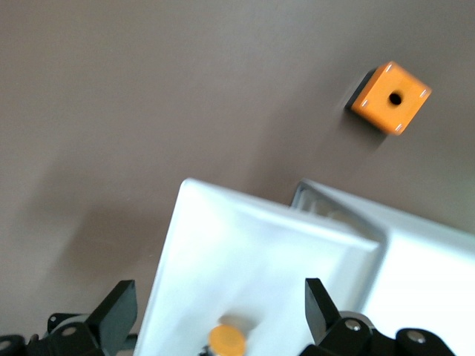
Input: On screen, relative to the tray seen at (245,245), is the orange cap seen at (226,340) up or down?
Output: down
Input: Horizontally, is the tray seen at (245,245) to the left or right of the gripper in the frame?
Output: right
